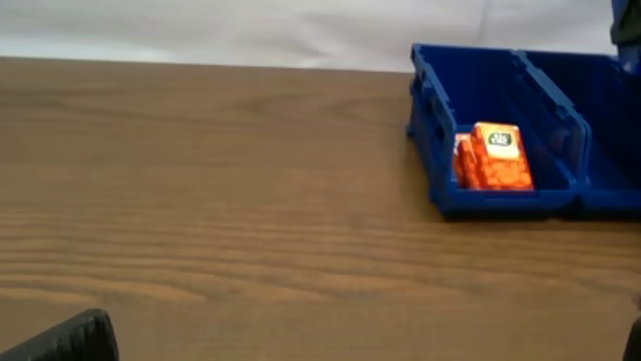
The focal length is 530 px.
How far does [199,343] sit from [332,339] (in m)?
0.073

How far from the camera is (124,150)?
0.451 metres

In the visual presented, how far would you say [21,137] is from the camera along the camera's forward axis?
1.512 feet

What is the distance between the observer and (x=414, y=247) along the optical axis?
0.367m

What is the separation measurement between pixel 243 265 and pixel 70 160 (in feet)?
0.620

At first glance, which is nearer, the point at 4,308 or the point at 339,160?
the point at 4,308

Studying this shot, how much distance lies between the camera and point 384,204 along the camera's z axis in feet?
1.334

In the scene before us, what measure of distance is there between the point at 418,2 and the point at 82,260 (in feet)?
1.363

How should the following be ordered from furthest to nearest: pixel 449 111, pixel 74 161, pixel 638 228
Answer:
pixel 74 161 → pixel 638 228 → pixel 449 111

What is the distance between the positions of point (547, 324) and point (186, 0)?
0.463 meters

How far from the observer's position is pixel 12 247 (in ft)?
1.160

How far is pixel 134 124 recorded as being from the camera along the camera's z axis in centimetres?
48.5

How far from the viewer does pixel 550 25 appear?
0.579 meters

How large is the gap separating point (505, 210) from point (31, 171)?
36.3 cm

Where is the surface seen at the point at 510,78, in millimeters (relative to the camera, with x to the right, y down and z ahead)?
(172, -92, 463)

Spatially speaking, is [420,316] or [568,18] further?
[568,18]

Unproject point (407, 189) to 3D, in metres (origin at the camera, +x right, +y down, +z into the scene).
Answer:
(0.071, 0.007, 0.422)

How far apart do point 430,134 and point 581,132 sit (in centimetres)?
10.9

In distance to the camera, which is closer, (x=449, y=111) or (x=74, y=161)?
(x=449, y=111)

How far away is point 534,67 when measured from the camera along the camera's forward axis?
1.422ft

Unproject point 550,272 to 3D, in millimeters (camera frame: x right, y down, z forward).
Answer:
(157, 63, 351)

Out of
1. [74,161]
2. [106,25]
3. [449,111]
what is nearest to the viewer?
[449,111]

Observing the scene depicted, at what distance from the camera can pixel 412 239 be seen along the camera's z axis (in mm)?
373
